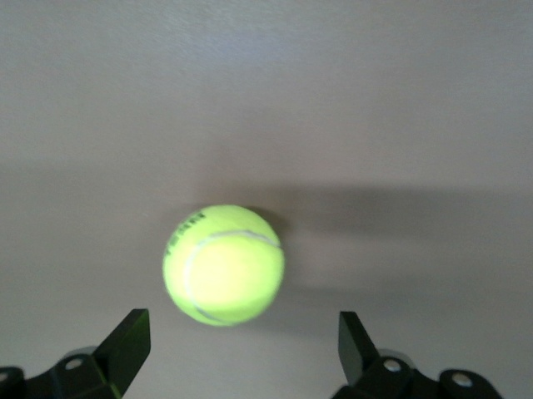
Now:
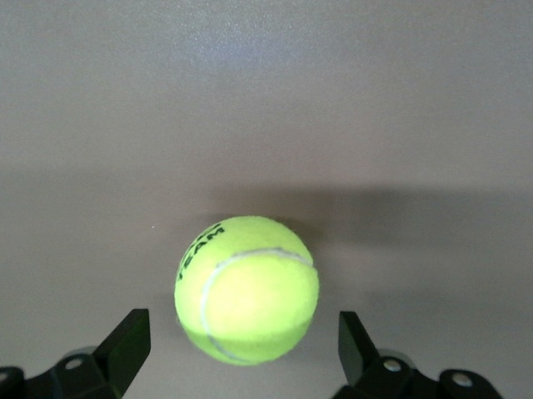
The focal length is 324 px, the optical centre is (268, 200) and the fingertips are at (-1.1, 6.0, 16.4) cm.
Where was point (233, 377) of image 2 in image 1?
[216, 345]
